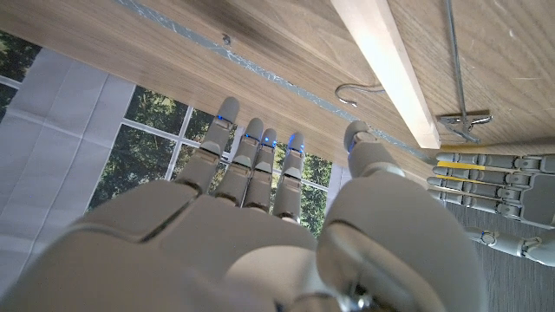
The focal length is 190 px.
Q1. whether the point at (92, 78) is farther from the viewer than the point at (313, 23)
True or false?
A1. True.

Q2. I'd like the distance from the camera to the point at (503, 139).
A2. Around 28.5 centimeters.

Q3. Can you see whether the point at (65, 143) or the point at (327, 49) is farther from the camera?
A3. That's the point at (65, 143).

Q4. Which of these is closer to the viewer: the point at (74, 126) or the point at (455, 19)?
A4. The point at (455, 19) is nearer.

